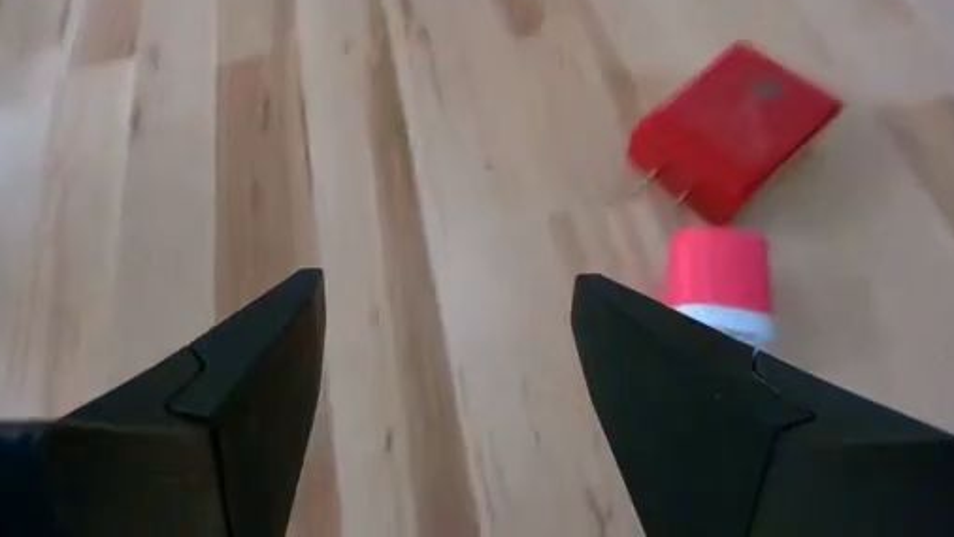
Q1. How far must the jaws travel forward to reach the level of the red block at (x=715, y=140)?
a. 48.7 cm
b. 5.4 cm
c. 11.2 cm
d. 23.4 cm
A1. c

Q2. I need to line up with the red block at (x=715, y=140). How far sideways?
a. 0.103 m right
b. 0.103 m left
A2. a

